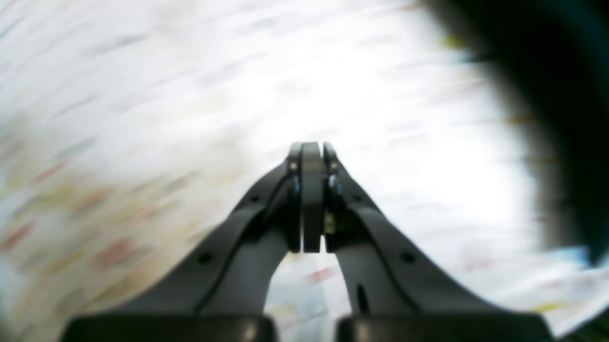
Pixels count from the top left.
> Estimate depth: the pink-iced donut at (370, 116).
I'd need a view that shows the pink-iced donut, and this one doesn't.
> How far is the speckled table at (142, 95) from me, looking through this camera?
15.9 cm
